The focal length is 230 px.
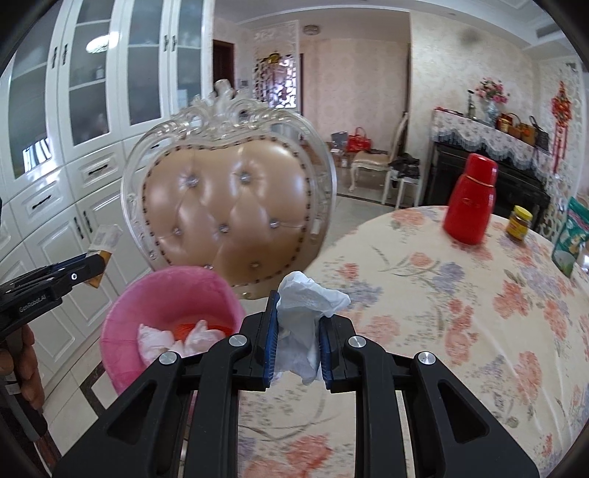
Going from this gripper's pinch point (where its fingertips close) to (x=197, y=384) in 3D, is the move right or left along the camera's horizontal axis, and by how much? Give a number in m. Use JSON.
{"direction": "left", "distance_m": 0.035}

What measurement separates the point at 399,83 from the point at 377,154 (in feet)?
5.050

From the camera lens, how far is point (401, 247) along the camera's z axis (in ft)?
1.582

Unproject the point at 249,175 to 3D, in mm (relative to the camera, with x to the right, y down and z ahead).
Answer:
(-104, -152, 491)

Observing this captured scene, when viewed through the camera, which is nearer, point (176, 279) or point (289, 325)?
point (289, 325)

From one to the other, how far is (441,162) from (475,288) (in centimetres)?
187.5

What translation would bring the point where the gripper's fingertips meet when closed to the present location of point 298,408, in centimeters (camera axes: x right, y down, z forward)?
(0.2, 15.6, 8.4)

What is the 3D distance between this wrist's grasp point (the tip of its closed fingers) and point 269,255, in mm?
459

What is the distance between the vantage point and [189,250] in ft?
1.731

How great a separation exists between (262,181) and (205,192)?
5.26 inches

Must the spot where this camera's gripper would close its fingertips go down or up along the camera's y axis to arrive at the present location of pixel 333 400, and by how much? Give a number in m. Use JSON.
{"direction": "down", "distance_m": 0.151}

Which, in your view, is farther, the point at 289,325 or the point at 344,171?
the point at 344,171

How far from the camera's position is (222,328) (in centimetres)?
38.6

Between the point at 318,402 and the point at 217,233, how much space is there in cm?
42.2

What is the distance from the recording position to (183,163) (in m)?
0.460

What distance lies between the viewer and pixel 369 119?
330.1 cm

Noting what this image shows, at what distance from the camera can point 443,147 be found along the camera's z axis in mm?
1721

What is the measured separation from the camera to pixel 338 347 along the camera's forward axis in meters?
0.075

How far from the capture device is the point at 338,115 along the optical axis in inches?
137.75

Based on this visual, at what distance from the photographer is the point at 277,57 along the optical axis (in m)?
2.404

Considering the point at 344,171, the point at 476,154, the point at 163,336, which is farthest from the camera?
the point at 344,171

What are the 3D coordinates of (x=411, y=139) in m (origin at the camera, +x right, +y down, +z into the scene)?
(1.303, -1.178, 2.144)

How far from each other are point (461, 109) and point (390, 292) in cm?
261.7

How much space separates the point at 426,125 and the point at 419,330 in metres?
2.547

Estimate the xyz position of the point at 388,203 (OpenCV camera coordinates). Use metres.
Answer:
(1.109, -0.476, 2.550)

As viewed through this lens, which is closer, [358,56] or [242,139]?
[242,139]

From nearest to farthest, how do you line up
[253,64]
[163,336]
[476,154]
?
1. [163,336]
2. [476,154]
3. [253,64]
